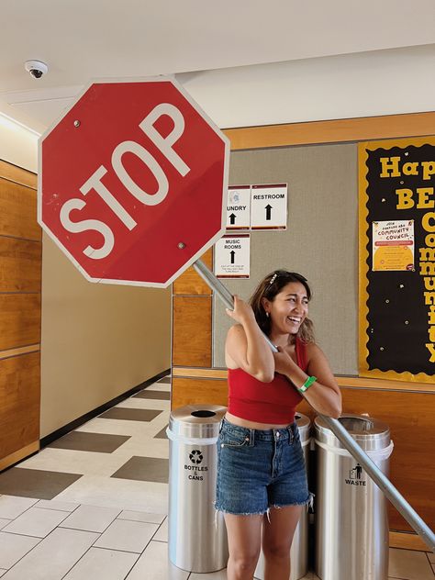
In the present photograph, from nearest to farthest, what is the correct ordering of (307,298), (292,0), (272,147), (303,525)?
(307,298) → (292,0) → (303,525) → (272,147)

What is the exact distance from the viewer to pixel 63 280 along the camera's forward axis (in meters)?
4.62

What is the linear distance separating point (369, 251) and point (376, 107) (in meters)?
0.90

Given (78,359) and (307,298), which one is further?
(78,359)

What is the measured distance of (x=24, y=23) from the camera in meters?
2.24

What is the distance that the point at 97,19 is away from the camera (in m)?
2.20

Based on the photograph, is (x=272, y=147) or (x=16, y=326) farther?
(x=16, y=326)

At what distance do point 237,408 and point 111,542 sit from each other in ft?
5.69

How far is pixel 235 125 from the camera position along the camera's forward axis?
304 cm

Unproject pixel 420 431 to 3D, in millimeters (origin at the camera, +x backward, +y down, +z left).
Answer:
(-2701, 851, -1220)

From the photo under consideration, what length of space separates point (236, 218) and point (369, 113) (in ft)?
3.46

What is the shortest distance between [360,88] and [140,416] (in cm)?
418

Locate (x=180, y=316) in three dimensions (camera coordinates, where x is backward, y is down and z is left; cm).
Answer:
(-309, 18, 26)

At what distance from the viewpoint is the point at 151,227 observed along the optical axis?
0.90 m

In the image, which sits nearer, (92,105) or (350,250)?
(92,105)

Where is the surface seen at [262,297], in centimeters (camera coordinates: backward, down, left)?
(-167, 3, -17)

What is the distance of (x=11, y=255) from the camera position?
3787 mm

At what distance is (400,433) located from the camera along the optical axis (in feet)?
8.95

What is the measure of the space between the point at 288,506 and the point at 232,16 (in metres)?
2.15

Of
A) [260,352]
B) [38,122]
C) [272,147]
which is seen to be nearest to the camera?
[260,352]

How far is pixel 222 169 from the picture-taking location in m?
0.88

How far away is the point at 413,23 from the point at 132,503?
3.38 m

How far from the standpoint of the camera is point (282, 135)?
115 inches
